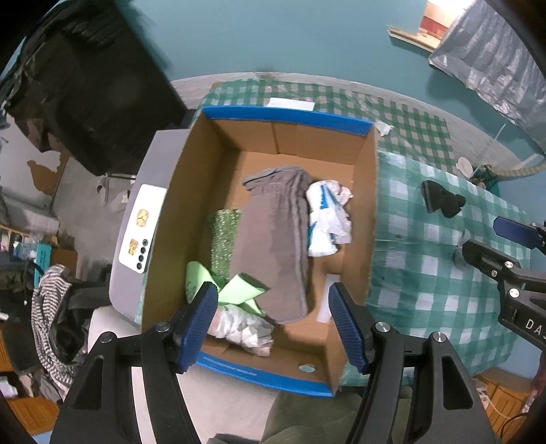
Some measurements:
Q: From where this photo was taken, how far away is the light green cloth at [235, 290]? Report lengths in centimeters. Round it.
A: 25cm.
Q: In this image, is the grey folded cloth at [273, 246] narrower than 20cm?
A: Yep.
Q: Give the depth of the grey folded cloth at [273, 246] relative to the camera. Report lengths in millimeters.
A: 244mm.
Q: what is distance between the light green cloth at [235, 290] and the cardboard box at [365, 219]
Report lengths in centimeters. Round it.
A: 17cm.
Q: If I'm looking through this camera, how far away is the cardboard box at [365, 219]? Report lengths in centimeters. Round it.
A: 21cm.
